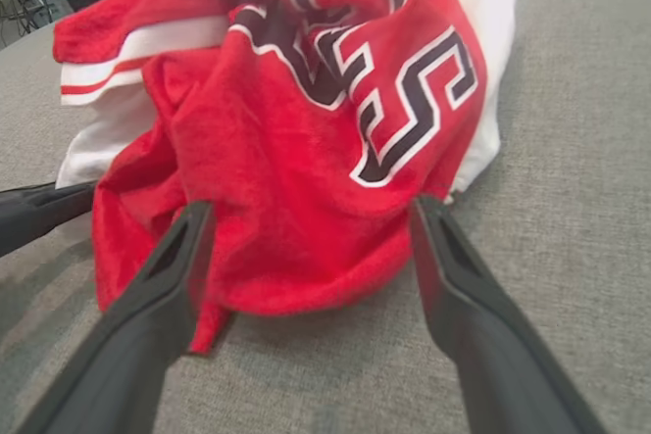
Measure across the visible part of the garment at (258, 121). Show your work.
True size ≈ 18.0 cm
Edges: (86, 180), (513, 35)
Size in the image = √((513 - 86)² + (180 - 35)²) = 451 px
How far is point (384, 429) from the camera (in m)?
0.13
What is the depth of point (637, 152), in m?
0.17
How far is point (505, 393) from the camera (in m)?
0.07
